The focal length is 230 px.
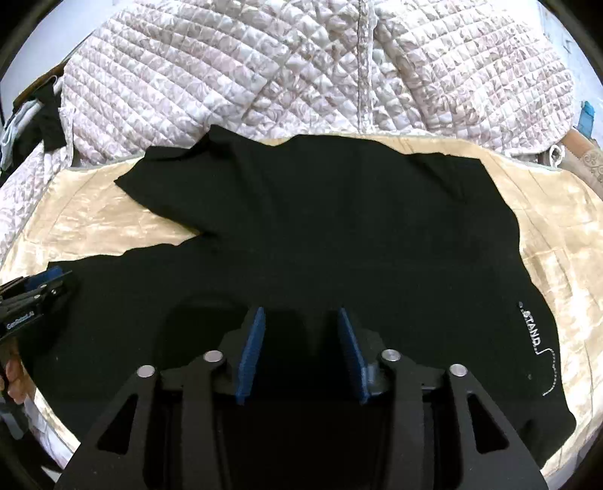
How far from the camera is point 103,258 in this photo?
0.621 ft

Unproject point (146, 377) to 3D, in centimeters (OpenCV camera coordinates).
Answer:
(-5.5, 4.4, 6.0)

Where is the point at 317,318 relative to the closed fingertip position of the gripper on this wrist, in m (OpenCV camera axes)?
(0.009, 0.003, 0.005)

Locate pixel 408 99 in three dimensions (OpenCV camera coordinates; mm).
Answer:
(199, -281, 322)

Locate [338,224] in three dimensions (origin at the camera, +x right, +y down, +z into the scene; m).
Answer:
(0.031, -0.023, 0.183)

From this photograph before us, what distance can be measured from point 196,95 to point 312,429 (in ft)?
1.643

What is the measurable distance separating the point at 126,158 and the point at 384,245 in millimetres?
552

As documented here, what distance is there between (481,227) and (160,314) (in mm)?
279

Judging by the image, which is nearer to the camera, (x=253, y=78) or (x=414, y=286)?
(x=414, y=286)

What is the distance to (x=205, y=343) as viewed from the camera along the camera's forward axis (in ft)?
0.424

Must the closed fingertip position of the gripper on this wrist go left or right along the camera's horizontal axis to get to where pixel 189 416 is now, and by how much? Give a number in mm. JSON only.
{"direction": "left", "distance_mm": 32}

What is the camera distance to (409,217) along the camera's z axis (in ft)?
0.590

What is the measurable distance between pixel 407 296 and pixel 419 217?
0.270 ft

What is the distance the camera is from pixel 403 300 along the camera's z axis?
0.426 ft

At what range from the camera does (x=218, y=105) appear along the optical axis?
341 millimetres

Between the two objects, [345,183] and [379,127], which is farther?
[379,127]

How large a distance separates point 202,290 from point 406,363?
0.138 m

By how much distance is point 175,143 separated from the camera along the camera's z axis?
390mm

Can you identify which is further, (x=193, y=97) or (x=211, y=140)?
(x=193, y=97)

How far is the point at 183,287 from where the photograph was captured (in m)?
0.158

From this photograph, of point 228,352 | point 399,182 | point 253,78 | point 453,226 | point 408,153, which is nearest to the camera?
point 228,352

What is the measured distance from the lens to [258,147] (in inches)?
10.77

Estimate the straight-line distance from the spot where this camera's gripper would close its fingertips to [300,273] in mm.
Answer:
35

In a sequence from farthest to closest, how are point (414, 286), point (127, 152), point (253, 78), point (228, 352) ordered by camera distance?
point (127, 152), point (253, 78), point (414, 286), point (228, 352)

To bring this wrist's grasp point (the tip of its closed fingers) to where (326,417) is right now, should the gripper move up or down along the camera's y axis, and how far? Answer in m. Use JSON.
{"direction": "down", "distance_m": 0.050}

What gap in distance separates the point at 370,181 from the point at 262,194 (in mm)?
108

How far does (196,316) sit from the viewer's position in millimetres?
141
